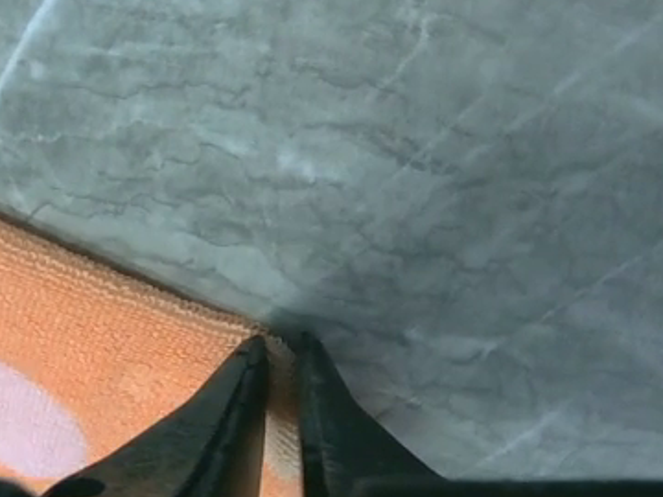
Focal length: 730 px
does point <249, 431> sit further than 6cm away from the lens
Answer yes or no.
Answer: yes
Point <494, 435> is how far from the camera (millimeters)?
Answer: 154mm
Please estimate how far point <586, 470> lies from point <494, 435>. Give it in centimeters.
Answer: 2.2cm
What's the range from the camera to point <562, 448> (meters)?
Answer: 0.152m
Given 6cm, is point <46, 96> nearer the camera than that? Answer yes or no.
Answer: no
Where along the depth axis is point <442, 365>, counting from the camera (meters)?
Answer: 0.144m
